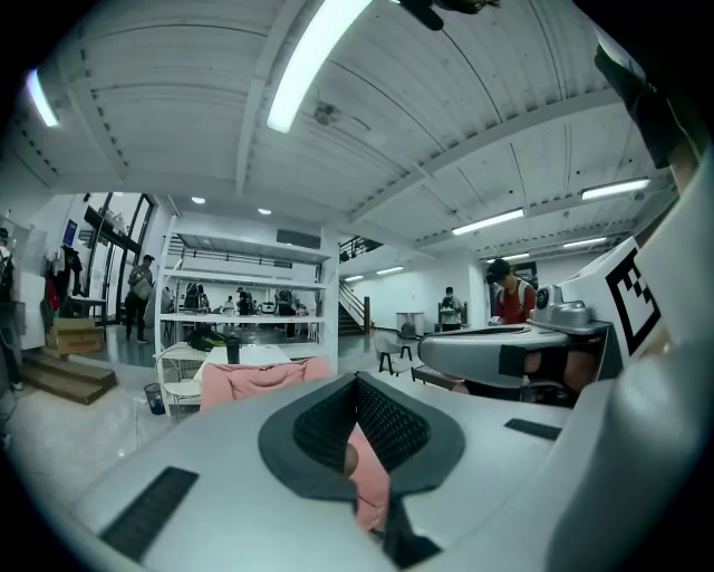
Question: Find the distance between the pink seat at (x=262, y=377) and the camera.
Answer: Estimated at 0.71 m.

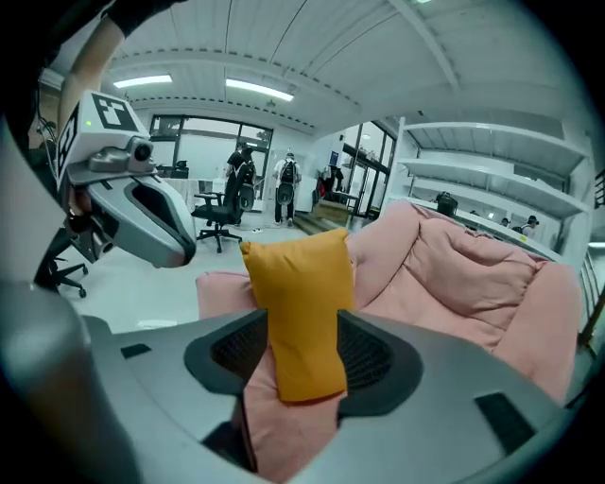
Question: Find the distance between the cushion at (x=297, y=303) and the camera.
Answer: Estimated at 0.20 m.

